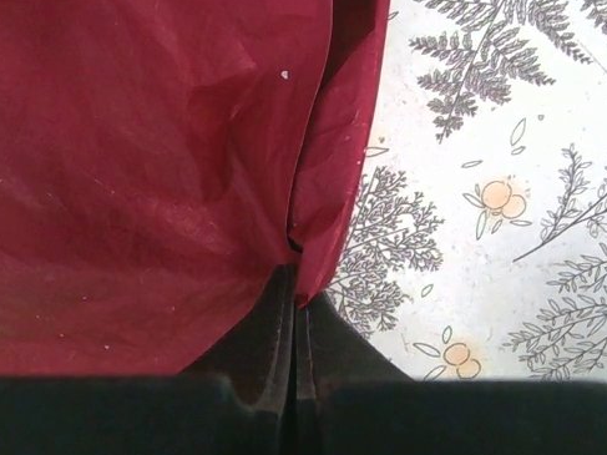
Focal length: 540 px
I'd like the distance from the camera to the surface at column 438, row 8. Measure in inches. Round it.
6 inches, roughly.
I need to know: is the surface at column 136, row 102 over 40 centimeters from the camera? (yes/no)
no
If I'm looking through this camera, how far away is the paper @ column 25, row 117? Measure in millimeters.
It's about 169 millimeters away.
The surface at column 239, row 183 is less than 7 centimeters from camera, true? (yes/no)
no
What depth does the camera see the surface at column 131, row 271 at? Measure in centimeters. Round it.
18 centimeters or so.
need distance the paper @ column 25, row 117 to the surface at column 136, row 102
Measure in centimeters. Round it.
They're about 4 centimeters apart.
